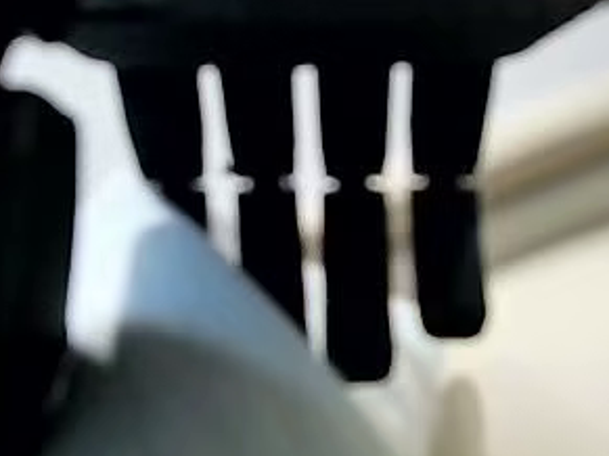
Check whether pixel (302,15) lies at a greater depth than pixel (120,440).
no
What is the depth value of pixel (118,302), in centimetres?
roughly 11.4 centimeters
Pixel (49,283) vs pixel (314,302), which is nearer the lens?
pixel (49,283)
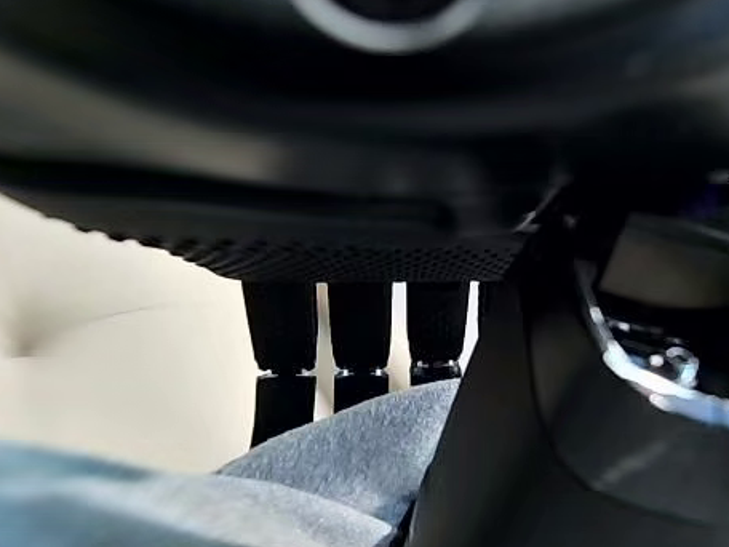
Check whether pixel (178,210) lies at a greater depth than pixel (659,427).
yes
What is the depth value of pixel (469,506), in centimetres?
roughly 7.4 centimeters
